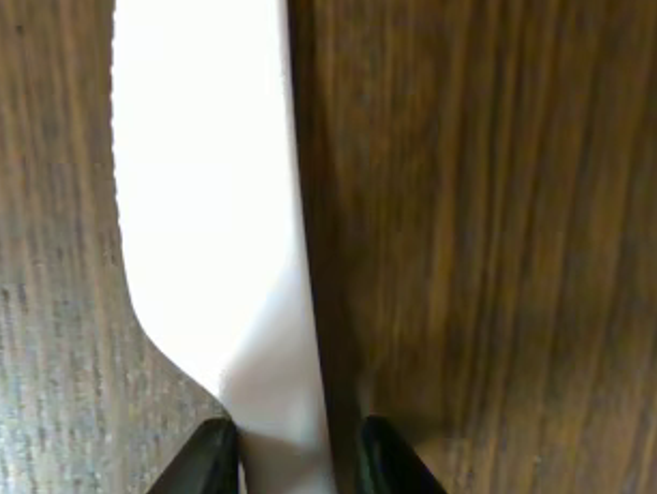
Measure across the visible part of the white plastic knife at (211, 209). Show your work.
Actual size ~ 2.3 cm
Edge pixels: (121, 219), (298, 200)
Size in pixels = sqrt((298 - 121)**2 + (219 - 200)**2) = 178 px
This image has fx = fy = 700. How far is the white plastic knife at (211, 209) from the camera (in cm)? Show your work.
Depth = focal length * actual size / size in pixels = 700 * 2.3 / 178 = 9.0 cm
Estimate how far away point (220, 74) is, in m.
0.082
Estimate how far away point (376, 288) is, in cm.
9.3
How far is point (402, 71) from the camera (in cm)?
8.4
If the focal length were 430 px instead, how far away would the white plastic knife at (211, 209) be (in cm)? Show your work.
Depth = focal length * actual size / size in pixels = 430 * 2.3 / 178 = 5.6 cm
